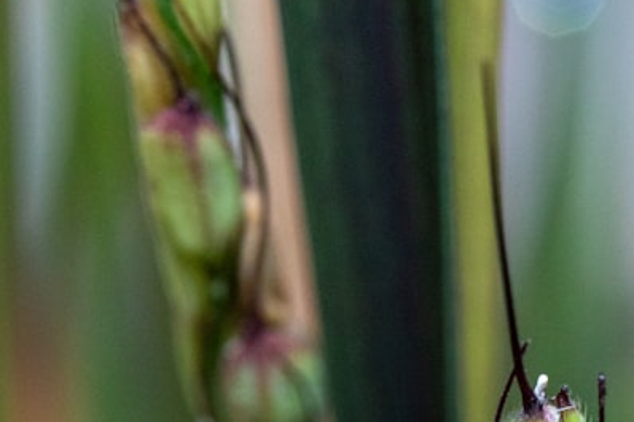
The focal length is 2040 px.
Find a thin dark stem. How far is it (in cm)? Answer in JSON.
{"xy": [500, 238], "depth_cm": 9.3}
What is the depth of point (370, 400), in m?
0.103
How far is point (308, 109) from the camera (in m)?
0.101
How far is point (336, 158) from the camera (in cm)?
10.1
